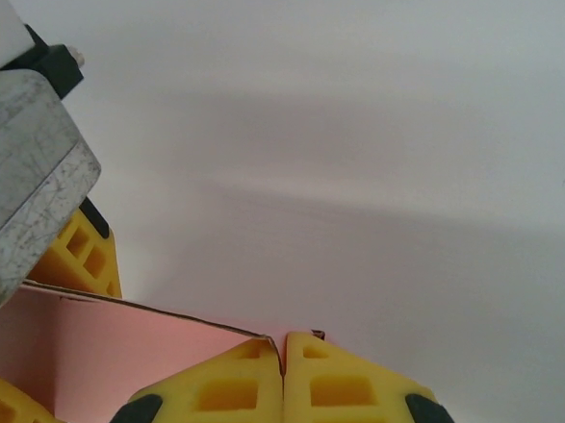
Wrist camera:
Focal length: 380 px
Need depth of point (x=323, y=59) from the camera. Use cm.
roughly 29.0 centimeters
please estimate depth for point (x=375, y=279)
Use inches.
roughly 8.3 inches
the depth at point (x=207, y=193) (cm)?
roughly 27.0 centimeters
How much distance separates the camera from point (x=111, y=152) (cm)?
roughly 32.1 centimeters
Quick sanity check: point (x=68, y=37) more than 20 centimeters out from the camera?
yes
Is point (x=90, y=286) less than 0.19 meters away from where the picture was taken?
yes
